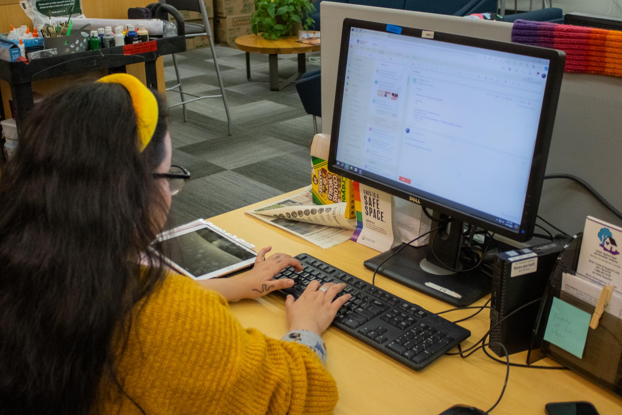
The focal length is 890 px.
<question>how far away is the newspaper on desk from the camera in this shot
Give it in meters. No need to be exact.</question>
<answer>The newspaper on desk sits about 1.9 m away.</answer>
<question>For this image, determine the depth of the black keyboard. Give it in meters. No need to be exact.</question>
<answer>Roughly 1.5 m from the viewpoint.</answer>
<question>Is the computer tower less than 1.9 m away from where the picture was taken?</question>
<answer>yep</answer>
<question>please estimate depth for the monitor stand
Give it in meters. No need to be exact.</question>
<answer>1.7 m.</answer>
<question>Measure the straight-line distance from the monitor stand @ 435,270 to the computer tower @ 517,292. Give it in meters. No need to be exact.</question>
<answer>Around 0.3 m, point to point.</answer>
